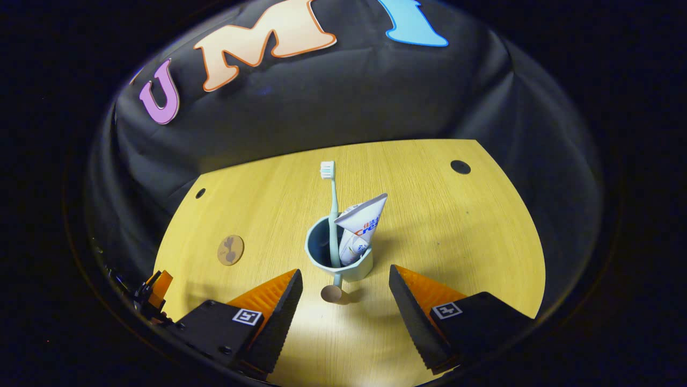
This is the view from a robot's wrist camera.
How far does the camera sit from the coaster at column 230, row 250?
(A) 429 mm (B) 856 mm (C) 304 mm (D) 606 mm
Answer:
(C) 304 mm
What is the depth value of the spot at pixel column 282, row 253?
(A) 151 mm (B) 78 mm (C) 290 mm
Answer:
(C) 290 mm
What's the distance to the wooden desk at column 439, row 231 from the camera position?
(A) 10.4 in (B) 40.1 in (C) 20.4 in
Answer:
(A) 10.4 in
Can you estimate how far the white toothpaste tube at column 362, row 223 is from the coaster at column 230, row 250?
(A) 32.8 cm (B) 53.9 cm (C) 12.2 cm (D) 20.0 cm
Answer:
(A) 32.8 cm
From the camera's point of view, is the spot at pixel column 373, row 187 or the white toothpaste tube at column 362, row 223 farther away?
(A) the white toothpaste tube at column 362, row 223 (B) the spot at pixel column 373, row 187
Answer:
(B) the spot at pixel column 373, row 187
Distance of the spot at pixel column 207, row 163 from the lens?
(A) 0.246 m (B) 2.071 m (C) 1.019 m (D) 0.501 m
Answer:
(D) 0.501 m
